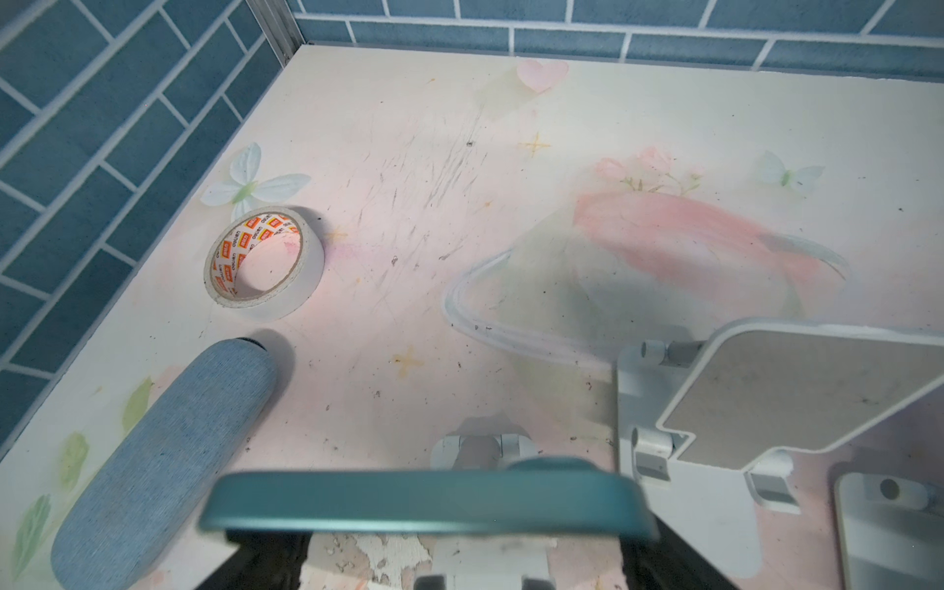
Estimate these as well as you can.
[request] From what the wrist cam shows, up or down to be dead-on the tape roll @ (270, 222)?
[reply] up
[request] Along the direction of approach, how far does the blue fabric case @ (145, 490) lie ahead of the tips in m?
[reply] approx. 0.082 metres
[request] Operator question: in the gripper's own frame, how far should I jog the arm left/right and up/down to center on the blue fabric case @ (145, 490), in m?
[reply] 0.194 metres to the left and 0.091 metres down
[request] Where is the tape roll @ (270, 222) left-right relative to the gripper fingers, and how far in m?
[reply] 0.167 metres to the left
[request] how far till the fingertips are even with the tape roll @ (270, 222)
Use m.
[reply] approx. 0.245 metres
